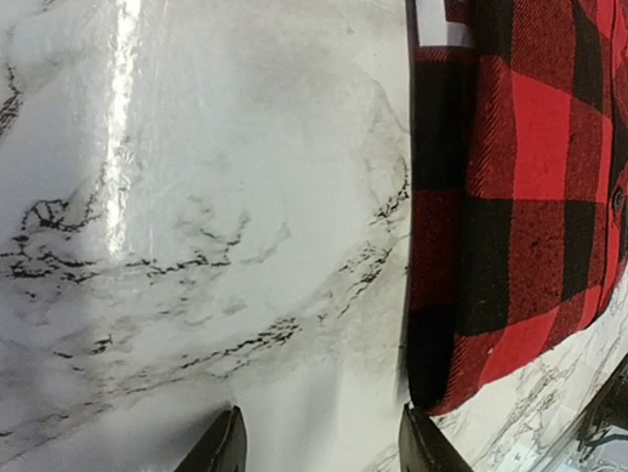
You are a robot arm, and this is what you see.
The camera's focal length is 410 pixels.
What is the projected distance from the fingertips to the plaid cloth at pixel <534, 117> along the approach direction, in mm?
Approx. 56 millimetres.
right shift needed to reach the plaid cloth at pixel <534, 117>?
yes
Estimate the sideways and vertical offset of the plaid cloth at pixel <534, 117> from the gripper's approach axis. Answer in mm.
67 millimetres right, 68 millimetres up.
